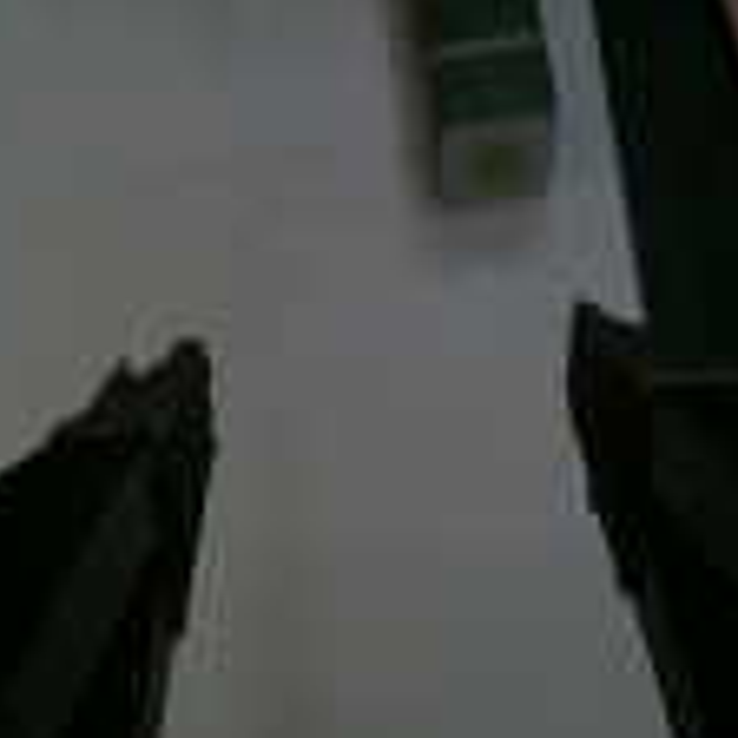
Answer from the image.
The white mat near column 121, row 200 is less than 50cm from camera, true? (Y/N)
Y
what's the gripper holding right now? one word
Nothing
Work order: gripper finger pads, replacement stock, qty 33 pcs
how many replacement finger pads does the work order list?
The work order lists 33 pcs.
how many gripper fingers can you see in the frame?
Two fingers
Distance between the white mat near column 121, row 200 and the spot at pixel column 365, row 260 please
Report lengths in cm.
9.1cm
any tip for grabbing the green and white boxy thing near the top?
Move forward and to the right, then close the fingers gently on its two long sides.
